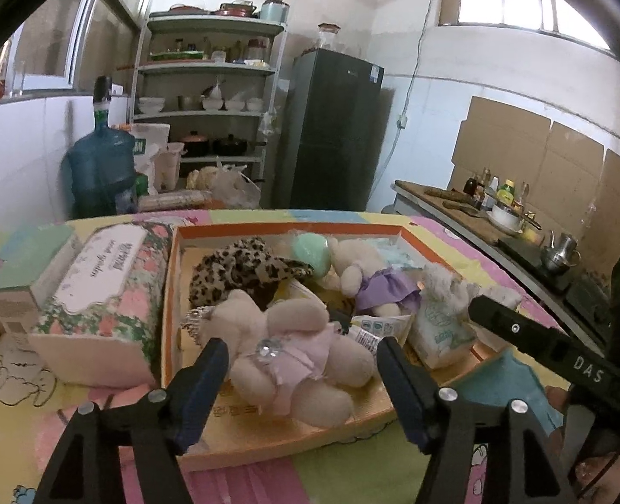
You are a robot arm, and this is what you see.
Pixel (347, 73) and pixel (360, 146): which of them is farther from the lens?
Pixel (360, 146).
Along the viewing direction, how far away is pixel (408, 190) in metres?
1.10 meters.
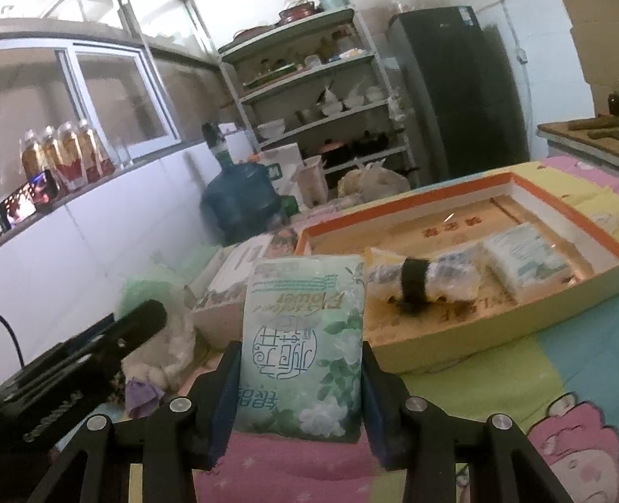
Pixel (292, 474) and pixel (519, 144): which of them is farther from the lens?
Pixel (519, 144).
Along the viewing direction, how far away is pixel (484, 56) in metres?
1.32 meters.
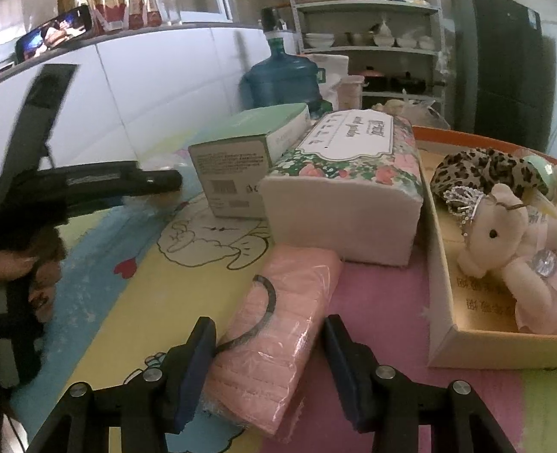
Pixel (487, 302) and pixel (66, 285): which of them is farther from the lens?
Pixel (66, 285).
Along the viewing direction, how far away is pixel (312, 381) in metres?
0.10 meters.
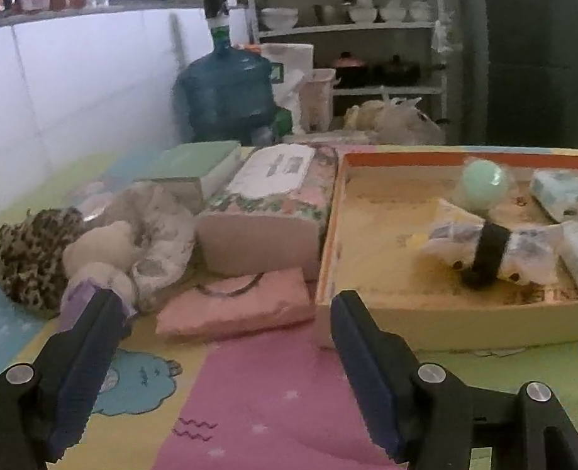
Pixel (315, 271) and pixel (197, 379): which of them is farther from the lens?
Pixel (315, 271).
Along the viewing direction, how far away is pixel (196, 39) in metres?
1.14 meters.
